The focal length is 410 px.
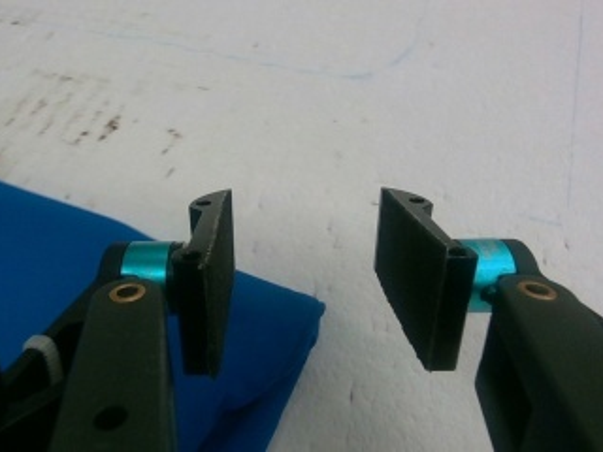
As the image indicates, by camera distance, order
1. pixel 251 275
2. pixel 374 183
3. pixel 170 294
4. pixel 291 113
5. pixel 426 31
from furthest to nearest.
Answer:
pixel 426 31 > pixel 291 113 > pixel 374 183 > pixel 251 275 > pixel 170 294

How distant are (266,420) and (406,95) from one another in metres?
0.145

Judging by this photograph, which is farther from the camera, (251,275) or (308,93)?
(308,93)

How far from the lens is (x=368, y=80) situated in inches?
7.59

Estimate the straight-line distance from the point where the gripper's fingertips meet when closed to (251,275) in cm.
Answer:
3.3

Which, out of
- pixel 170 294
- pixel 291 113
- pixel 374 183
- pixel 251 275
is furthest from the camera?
pixel 291 113

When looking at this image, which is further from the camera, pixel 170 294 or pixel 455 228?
pixel 455 228

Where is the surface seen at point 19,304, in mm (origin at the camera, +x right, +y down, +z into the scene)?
(-100, 28, 137)

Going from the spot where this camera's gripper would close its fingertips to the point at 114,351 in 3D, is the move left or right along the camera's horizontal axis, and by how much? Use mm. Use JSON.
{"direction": "left", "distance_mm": 25}

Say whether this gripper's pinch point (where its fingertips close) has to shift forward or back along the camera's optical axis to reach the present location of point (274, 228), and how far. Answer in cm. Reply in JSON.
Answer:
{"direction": "forward", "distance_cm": 4.1}

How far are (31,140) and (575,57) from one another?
0.830 ft

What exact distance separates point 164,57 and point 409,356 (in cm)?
18.4

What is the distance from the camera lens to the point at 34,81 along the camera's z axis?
0.666 feet

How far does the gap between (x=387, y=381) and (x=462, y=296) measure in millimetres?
55

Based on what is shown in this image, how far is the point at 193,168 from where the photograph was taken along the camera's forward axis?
0.556ft

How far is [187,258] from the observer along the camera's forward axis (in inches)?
3.11

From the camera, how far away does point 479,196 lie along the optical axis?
0.518 ft

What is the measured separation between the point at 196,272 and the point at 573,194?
0.476 ft

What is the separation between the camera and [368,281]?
142mm

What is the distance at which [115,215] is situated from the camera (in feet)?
0.518

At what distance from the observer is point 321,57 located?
203 mm

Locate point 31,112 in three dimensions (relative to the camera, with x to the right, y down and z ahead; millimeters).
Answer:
(-134, -57, 191)

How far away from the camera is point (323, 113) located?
0.183 metres

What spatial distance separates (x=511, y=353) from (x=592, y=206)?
0.116 m

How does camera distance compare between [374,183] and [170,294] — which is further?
[374,183]

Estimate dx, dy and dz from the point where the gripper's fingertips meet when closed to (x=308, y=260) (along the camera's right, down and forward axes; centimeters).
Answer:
(0.3, 0.6, 3.4)

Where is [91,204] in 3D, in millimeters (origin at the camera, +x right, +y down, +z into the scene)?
(-87, -9, 161)
